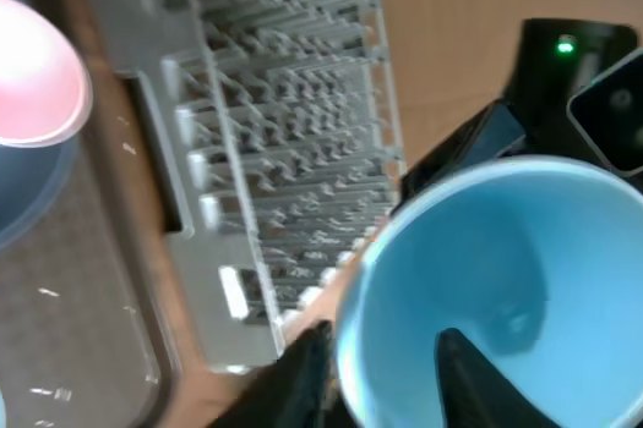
**Question:** How far in front of the end effector tip, along its axis, is the pink cup at [18, 72]?
**Answer:** 152 mm

**Question:** Operator question: how far should I jog the arm left/right and up/down to center on the pink cup at [18, 72]?
**Answer:** 194 mm to the left / 44 mm up

